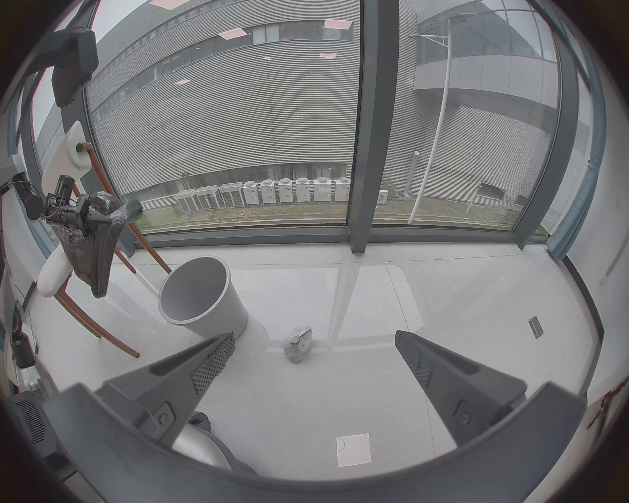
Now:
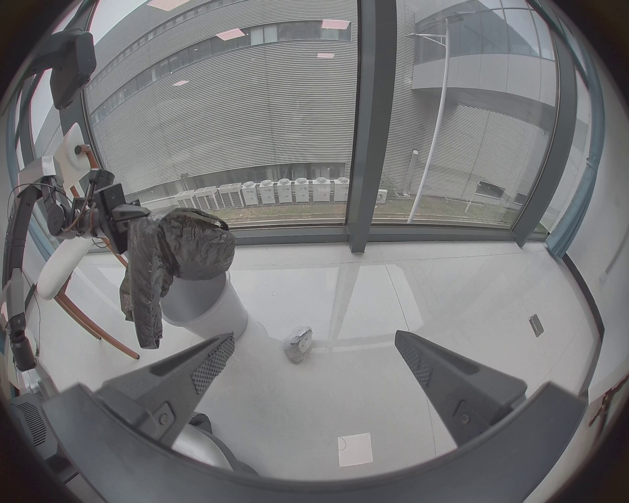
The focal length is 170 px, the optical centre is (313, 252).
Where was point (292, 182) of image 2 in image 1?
[293, 182]
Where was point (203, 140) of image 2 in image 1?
[204, 139]
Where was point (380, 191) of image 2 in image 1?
[381, 191]
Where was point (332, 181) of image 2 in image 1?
[333, 181]
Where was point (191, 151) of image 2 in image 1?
[192, 150]
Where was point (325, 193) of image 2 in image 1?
[326, 193]
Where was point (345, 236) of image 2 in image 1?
[346, 236]
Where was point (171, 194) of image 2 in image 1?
[172, 192]
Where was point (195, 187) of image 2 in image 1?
[195, 186]
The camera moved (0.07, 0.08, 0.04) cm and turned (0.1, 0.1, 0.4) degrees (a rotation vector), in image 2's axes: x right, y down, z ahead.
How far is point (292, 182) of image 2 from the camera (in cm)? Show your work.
Match in image 1: (293, 182)
Lens distortion: small
Corrected for the turn = (293, 182) rotated by (-0.1, -0.1, -0.4) degrees = (292, 182)
Shift in x = 292 - 292 = 0 px, too small to triangulate
Depth ~ 75.8 cm
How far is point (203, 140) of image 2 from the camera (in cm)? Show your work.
Match in image 1: (204, 139)
Lens distortion: too large to triangulate
Depth ~ 57.2 cm
